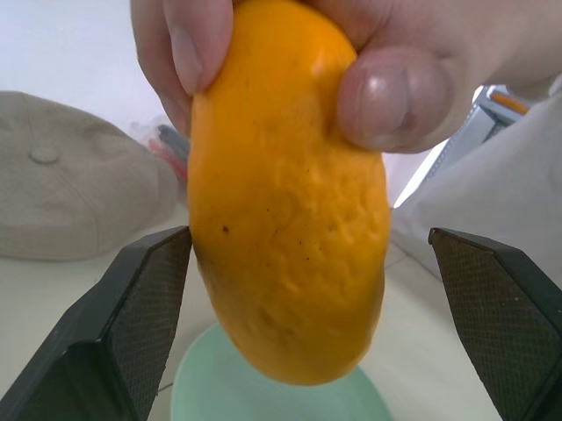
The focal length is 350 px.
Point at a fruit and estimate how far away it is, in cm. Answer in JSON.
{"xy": [290, 203], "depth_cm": 7.2}
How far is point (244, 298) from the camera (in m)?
0.084
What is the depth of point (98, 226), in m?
0.340
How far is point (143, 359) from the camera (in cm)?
6.8
